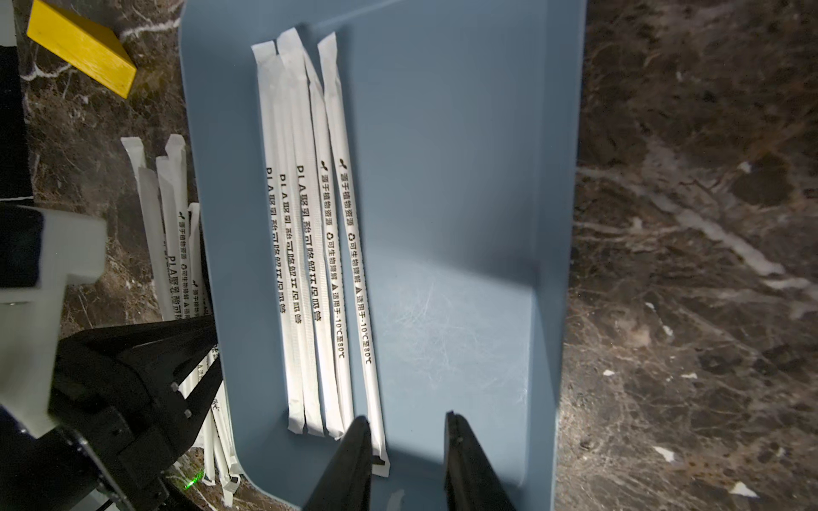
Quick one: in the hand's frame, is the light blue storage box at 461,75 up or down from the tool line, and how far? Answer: It's 10.1cm up.
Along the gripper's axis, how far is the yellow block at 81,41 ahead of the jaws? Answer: 19.5cm from the fingertips.
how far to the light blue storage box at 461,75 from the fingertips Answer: Around 14.3cm, I'd say.
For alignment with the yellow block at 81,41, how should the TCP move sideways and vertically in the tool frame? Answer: Just 24.3cm left and 13.0cm up.
